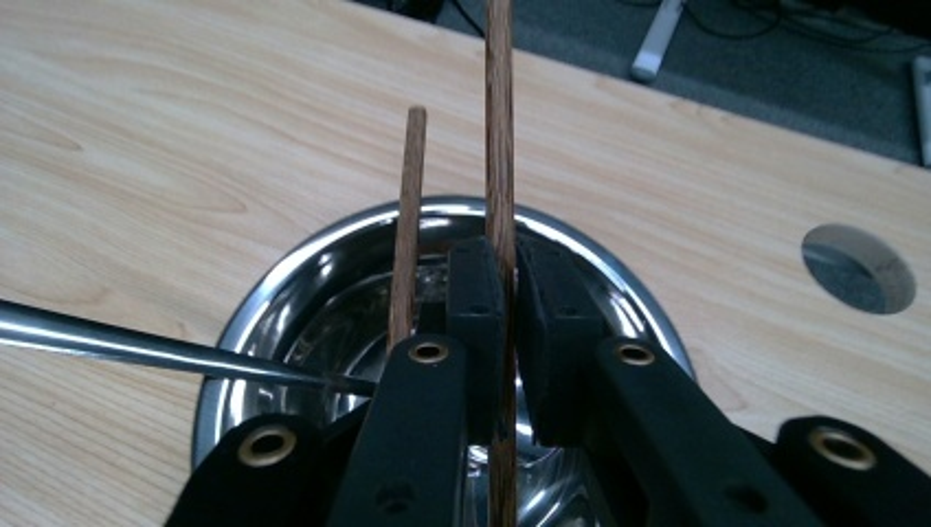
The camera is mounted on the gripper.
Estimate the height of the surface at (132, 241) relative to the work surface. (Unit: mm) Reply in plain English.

Its height is 0 mm.

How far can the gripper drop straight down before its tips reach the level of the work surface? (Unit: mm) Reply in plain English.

The tips are 83 mm up.

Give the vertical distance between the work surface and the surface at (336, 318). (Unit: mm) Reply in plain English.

Its height is 33 mm.

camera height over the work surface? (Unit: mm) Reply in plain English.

The camera is at 181 mm.

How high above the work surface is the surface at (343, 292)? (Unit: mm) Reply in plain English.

It's 36 mm up.

